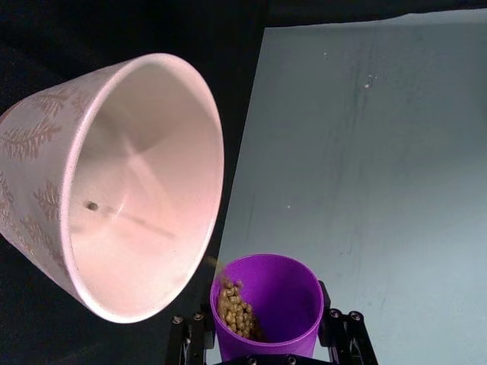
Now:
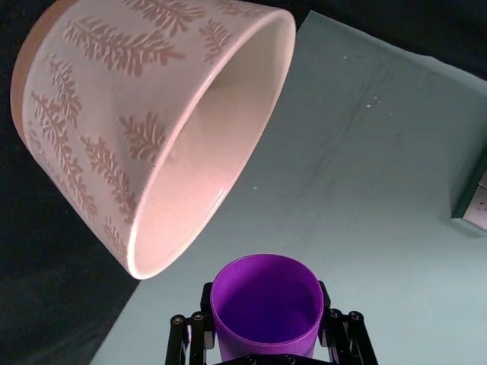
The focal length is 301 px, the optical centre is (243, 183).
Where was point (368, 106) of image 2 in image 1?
[366, 86]
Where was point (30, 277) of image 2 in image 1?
[74, 355]
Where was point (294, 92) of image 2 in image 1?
[291, 104]
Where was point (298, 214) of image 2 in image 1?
[341, 215]
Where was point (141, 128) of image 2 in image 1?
[45, 195]
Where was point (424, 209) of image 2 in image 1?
[472, 161]
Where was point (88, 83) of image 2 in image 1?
[14, 176]
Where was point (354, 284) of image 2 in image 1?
[430, 266]
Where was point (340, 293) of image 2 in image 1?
[419, 281]
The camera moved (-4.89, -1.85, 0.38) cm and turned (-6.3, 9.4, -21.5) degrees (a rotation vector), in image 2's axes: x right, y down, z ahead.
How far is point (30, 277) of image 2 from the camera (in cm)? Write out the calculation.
In image 1: (74, 355)
Lens distortion: small
Without the rotation = (74, 355) rotated by (6.3, -9.4, 21.5) degrees = (-40, 246)
Disparity in x = -40 - 30 = -70 px
Pixels from centre = -40 - 243 = -283 px
Depth = (focal length · move right - pixels from centre · move ahead) / disparity = (301 · (-4.89) - (-283) · 0.38) / (-70) = (-1471.89 - (-107.54)) / (-70) = -1364.35 / (-70) = 19.5 cm
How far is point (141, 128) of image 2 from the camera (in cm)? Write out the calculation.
In image 1: (45, 195)
Lens distortion: small
Without the rotation = (45, 195) rotated by (6.3, -9.4, 21.5) degrees = (-20, 67)
Disparity in x = -20 - 141 = -161 px
Pixels from centre = -20 - 243 = -263 px
Depth = (focal length · move right - pixels from centre · move ahead) / disparity = (301 · (-4.89) - (-263) · 0.38) / (-161) = (-1471.89 - (-99.94)) / (-161) = -1371.95 / (-161) = 8.5 cm
